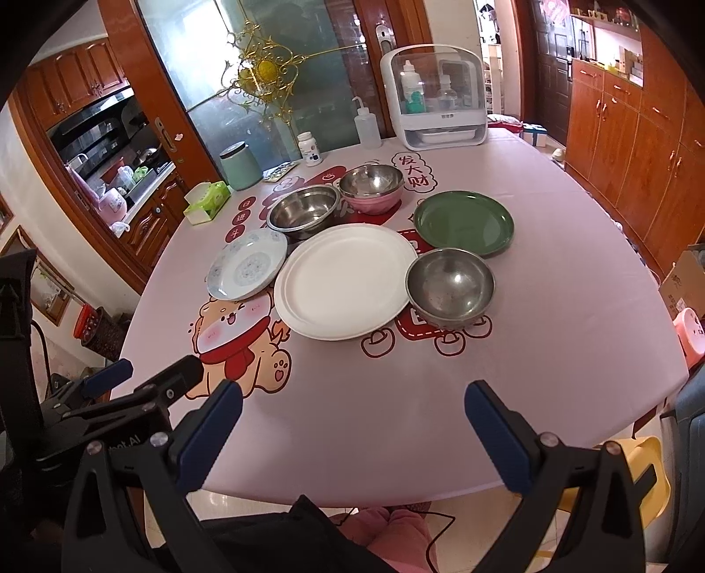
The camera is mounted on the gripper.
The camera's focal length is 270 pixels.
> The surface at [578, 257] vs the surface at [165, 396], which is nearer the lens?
The surface at [165, 396]
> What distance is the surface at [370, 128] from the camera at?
25.4 inches
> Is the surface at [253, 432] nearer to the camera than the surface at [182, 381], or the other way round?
The surface at [182, 381]
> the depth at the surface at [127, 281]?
43.8 inches
